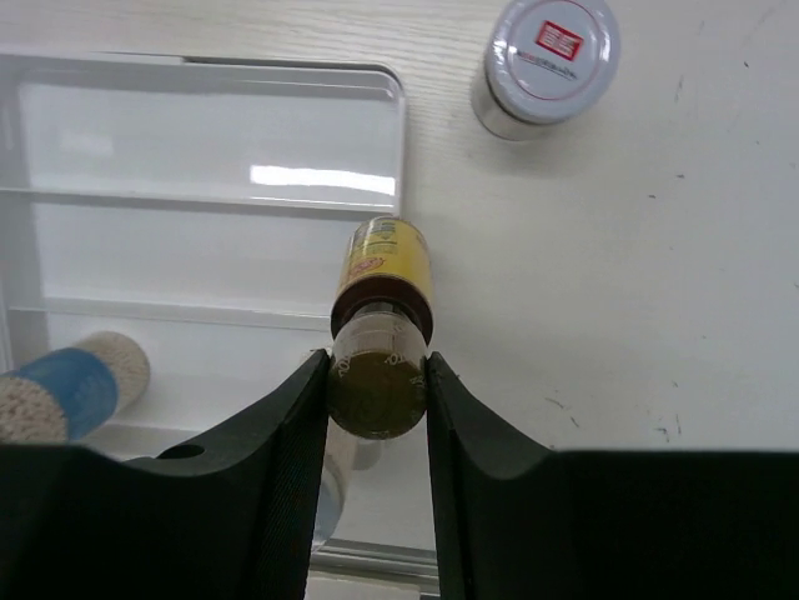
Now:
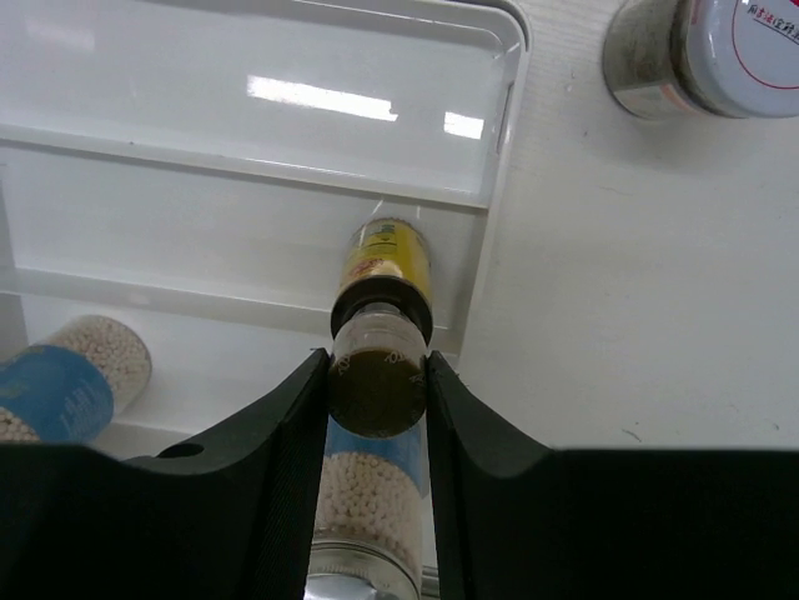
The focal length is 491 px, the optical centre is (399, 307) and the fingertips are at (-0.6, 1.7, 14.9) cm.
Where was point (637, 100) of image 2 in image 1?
[494, 125]
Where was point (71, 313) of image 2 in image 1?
[85, 329]
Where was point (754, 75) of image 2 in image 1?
[535, 95]
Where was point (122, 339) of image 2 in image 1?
[126, 347]
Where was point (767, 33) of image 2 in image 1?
[534, 67]
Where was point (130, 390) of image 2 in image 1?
[132, 388]
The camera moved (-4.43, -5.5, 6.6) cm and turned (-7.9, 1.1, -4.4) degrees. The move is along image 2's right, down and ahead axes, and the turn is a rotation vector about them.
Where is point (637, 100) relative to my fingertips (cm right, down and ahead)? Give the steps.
In image 1: (494, 125)
Lens distortion: small
With the camera's turn undone = (494, 125) rotated by (7.9, -1.1, 4.4) degrees = (507, 52)
Disparity in x = 507 − 637 = -130 px
Pixels from centre = 507 − 399 = 108 px
Depth = (focal length × move right − pixels from centre × move ahead) / disparity = (491 × (-4.43) − 108 × 6.6) / (-130) = (-2175.13 − 712.8) / (-130) = -2887.93 / (-130) = 22.2 cm
Right of the camera ≈ 10.9 cm
Down from the camera ≈ -9.5 cm
From the fingertips = (right, down, depth) − fingertips = (10.9, -9.5, 22.2) − (-0.6, 1.7, 14.9) = (11.5, -11.2, 7.3) cm
Between the fingers? no
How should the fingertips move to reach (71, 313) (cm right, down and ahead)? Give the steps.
In image 1: (85, 329)
Lens distortion: small
With the camera's turn undone = (85, 329) rotated by (7.9, -1.1, 4.4) degrees = (71, 236)
Disparity in y = 236 − 313 = -77 px
Pixels from centre = 236 − 307 = -71 px
Depth = (focal length × move down − pixels from centre × move ahead) / disparity = (491 × (-5.5) − (-71) × 6.6) / (-77) = (-2700.5 − (-468.6)) / (-77) = -2231.9 / (-77) = 29.0 cm
Right of the camera ≈ -19.7 cm
Down from the camera ≈ 0.3 cm
From the fingertips = (right, down, depth) − fingertips = (-19.7, 0.3, 29.0) − (-0.6, 1.7, 14.9) = (-19.1, -1.4, 14.1) cm
Between the fingers? no
